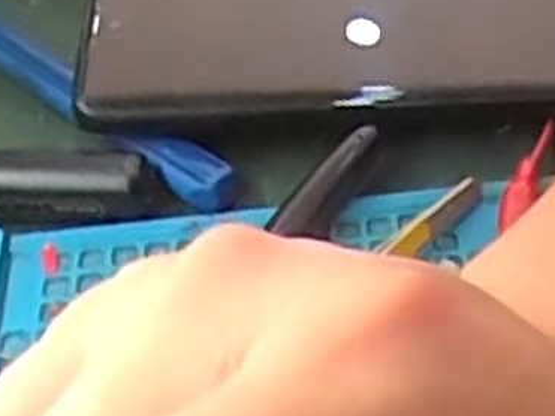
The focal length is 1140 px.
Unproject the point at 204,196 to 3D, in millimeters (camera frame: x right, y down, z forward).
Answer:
(-18, -3, 300)

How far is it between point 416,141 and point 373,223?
3.3 centimetres

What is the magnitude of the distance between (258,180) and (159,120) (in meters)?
0.03

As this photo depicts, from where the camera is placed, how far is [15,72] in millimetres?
349

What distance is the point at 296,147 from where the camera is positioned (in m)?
0.31

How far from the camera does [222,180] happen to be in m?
0.30

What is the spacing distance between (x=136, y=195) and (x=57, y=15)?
4.37 inches

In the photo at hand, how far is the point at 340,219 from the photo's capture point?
296mm

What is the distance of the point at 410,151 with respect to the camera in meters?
0.32

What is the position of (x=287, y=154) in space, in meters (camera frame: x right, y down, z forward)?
(0.003, -0.015, 0.315)

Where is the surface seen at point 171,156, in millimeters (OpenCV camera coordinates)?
(-27, -14, 308)

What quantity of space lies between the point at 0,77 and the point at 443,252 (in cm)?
14.7

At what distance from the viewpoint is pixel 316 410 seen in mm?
98

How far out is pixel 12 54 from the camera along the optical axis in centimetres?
35.1

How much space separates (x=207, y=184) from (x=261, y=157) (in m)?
0.02

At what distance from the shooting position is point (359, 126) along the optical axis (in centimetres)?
30.8

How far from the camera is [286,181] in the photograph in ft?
1.02

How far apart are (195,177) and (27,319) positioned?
0.06 m
